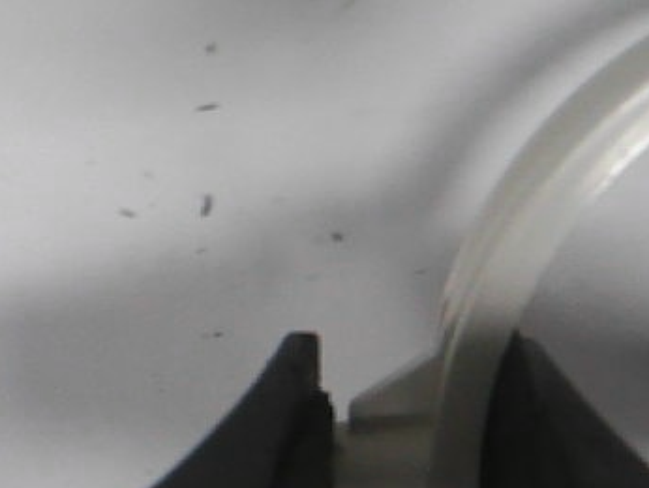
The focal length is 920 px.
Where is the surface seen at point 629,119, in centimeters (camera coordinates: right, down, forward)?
(3.6, -1.5, 10.5)

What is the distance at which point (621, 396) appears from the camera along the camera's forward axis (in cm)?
15.4

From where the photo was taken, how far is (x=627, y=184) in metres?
0.14

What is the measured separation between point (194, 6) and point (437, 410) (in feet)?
0.22

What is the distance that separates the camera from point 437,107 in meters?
0.14

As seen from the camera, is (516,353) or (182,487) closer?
(182,487)

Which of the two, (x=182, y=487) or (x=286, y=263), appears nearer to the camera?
(x=182, y=487)

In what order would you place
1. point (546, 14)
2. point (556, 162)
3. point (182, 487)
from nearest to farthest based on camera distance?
point (182, 487) < point (556, 162) < point (546, 14)

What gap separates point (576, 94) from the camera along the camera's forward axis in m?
0.12

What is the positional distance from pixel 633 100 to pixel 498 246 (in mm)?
24

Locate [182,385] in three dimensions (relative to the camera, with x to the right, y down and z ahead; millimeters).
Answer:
(-22, 23, 152)

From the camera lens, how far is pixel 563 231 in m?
0.11

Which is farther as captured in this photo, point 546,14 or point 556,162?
point 546,14

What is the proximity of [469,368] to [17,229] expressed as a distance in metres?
0.07

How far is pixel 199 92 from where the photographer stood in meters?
0.14

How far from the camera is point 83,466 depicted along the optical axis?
15.6 cm

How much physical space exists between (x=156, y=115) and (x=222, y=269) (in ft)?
0.09

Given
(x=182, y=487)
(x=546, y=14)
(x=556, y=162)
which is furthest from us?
(x=546, y=14)

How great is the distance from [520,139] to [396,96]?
0.068 ft

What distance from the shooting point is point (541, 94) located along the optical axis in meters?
0.14

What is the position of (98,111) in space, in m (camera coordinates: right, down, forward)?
(-0.033, -0.020, 0.140)

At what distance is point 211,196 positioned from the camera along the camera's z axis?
144 mm

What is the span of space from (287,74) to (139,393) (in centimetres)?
5.6
